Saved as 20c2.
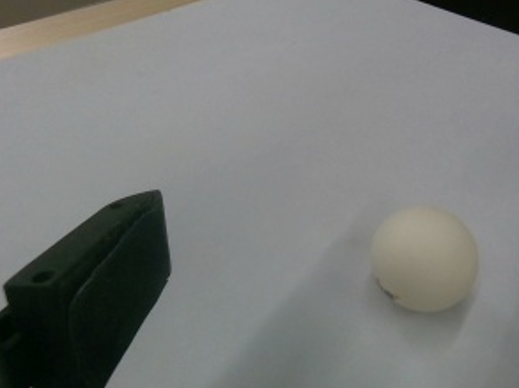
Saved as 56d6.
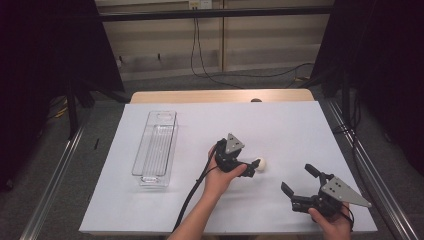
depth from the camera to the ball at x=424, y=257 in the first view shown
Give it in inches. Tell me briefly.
Depth: 5 in.

